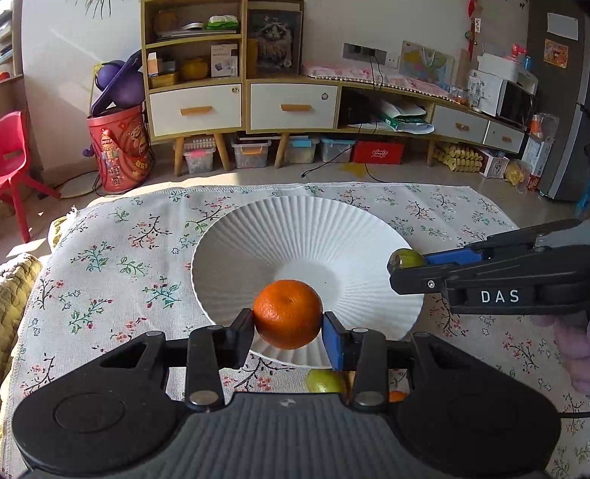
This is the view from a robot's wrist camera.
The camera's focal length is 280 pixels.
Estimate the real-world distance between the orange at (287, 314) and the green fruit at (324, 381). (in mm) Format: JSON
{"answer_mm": 73}
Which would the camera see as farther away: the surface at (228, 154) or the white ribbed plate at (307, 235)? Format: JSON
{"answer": "surface at (228, 154)"}
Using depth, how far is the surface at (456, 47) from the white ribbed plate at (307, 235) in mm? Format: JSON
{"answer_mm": 1779}
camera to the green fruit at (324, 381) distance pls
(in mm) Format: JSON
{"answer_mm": 175}
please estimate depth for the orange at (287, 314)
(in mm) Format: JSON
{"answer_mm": 141}
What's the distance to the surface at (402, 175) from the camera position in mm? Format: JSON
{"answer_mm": 1283}
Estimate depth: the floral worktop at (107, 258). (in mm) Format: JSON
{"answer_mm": 267}
